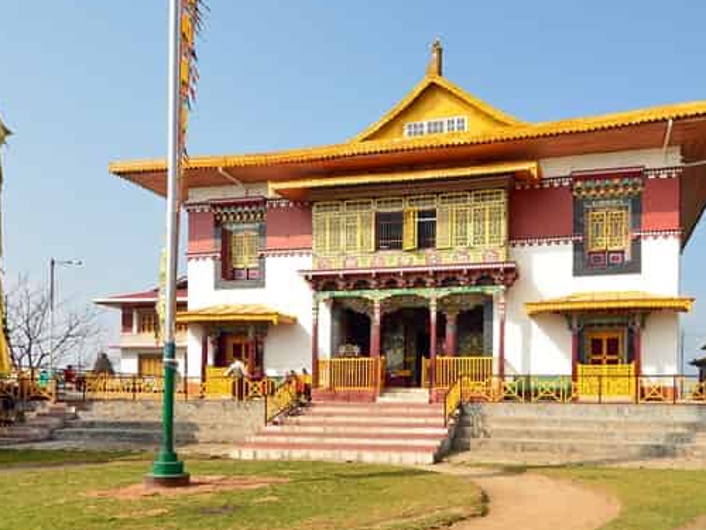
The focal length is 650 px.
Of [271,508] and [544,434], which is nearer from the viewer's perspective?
[271,508]

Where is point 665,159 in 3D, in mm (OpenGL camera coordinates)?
(10105, 3457, -19958)

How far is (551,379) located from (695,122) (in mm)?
9018

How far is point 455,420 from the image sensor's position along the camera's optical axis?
17419mm

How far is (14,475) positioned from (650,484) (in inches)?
501

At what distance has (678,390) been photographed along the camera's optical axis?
18.0 m

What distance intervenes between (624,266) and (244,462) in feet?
42.7

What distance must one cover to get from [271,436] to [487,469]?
6899 millimetres

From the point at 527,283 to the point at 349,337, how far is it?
23.0 feet

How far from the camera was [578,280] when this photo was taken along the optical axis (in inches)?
813

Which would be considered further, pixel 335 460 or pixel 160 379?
pixel 160 379

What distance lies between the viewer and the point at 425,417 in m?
17.9

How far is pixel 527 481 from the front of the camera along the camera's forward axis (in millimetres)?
11865

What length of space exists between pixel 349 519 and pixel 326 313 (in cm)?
1541

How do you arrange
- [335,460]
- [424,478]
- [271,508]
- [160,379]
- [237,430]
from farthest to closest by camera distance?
[160,379]
[237,430]
[335,460]
[424,478]
[271,508]

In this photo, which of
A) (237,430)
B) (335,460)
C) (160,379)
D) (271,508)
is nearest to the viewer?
(271,508)

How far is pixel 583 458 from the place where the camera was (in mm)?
14701

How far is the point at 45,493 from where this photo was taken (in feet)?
37.6

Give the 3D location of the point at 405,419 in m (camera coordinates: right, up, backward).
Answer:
(1.51, -4.33, -18.03)

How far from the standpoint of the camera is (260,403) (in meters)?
20.7

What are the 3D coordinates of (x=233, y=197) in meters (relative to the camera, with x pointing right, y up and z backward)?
(-4.53, 2.61, -26.54)

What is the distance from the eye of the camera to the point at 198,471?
14318 millimetres

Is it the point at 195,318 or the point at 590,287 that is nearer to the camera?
the point at 590,287
